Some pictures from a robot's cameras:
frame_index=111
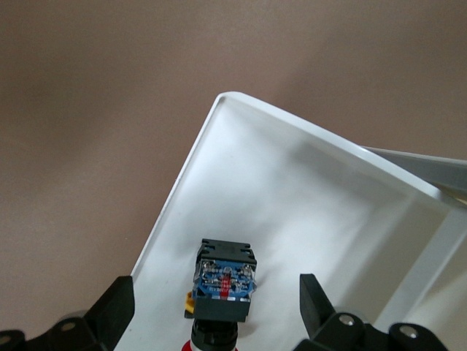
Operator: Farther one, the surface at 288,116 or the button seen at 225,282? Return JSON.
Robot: {"result": "button seen at 225,282"}
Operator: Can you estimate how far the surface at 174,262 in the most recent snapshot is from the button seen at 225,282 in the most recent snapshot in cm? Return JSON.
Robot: {"result_cm": 4.1}
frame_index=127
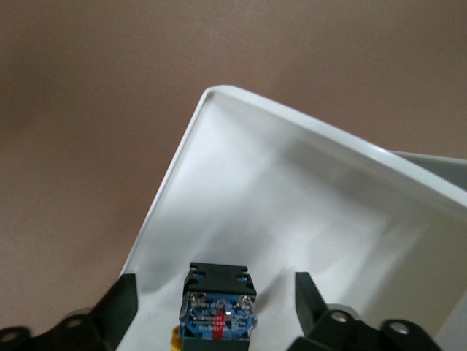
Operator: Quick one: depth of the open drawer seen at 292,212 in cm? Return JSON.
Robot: {"result_cm": 16.4}
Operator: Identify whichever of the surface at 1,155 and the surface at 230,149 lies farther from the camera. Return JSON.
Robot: {"result": "surface at 1,155"}
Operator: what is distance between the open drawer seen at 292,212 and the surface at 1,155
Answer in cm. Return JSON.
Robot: {"result_cm": 28.2}
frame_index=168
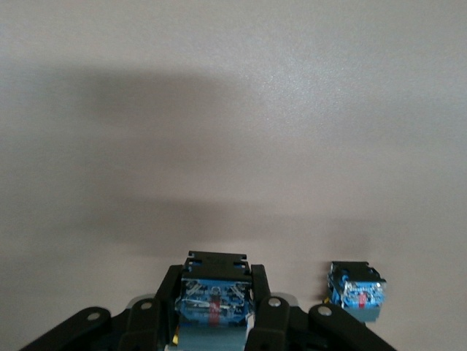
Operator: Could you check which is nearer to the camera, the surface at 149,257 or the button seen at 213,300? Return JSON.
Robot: {"result": "button seen at 213,300"}
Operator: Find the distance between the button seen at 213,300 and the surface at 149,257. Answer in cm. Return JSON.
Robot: {"result_cm": 10.6}
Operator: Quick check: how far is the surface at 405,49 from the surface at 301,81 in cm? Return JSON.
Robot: {"result_cm": 7.3}
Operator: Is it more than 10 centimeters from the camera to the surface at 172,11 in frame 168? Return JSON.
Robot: {"result": true}
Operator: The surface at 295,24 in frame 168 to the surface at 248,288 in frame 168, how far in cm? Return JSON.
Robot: {"result_cm": 16.0}
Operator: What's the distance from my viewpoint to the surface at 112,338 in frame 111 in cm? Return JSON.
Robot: {"result_cm": 12.3}
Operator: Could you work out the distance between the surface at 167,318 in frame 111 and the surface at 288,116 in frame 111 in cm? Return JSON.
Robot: {"result_cm": 16.4}
